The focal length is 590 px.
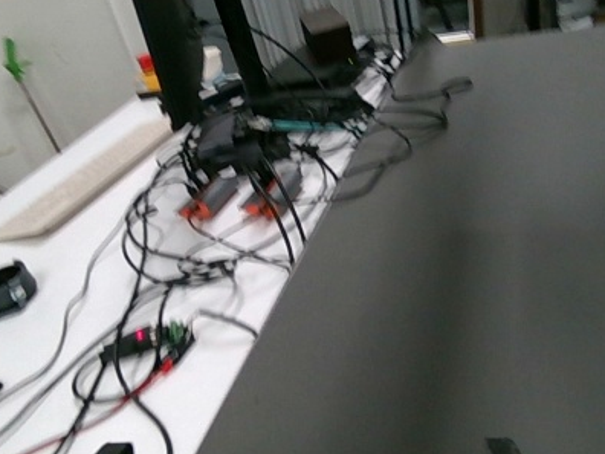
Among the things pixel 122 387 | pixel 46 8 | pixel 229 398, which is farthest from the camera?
pixel 46 8

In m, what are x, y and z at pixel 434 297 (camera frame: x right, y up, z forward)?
(0.136, -0.072, 0.596)

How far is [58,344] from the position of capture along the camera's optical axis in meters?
0.71

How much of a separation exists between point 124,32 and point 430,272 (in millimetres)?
1946

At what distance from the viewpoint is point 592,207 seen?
0.66 meters

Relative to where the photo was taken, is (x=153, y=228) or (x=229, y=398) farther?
(x=153, y=228)

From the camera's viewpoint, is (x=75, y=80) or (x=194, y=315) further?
(x=75, y=80)

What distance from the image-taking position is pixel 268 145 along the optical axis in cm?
95.0

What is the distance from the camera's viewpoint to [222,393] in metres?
0.57

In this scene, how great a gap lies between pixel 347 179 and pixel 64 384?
1.504ft

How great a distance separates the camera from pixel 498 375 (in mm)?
489

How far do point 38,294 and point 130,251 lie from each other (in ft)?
0.43

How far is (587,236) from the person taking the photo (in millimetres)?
617

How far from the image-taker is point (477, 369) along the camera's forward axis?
1.646 ft

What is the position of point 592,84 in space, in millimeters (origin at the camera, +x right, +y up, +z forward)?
(477, 234, 948)

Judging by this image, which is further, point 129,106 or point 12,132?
point 12,132

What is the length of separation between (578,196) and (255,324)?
407mm

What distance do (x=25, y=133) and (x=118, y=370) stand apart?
2.24 meters

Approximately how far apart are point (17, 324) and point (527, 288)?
619mm

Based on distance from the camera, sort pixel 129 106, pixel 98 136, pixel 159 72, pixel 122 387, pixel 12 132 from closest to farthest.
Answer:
pixel 122 387 < pixel 159 72 < pixel 98 136 < pixel 129 106 < pixel 12 132

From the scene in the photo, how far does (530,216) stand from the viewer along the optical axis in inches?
26.58

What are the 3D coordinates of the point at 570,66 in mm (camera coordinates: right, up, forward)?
(484, 289, 1043)

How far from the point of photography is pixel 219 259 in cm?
77.8
